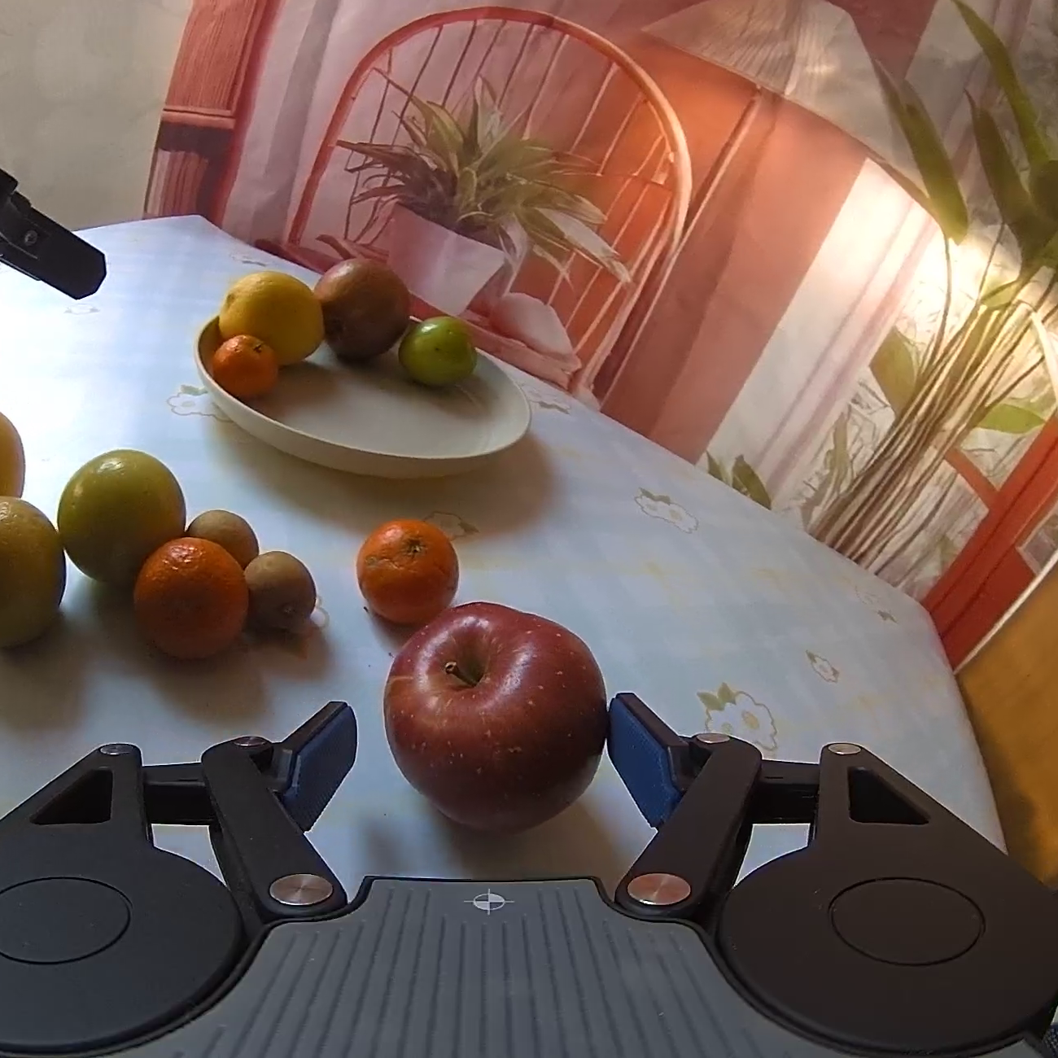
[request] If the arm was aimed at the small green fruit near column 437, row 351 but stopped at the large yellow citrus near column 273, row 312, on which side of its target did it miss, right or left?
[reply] left
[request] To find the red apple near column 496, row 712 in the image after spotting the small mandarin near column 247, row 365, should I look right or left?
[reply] right
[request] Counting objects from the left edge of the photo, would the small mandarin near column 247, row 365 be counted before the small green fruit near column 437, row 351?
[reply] yes
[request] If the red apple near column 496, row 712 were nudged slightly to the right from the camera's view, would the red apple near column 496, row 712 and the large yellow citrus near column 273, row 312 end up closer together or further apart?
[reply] further apart
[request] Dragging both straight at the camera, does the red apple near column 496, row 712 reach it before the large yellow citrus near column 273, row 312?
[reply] yes
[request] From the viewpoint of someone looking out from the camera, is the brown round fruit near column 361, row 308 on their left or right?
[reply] left
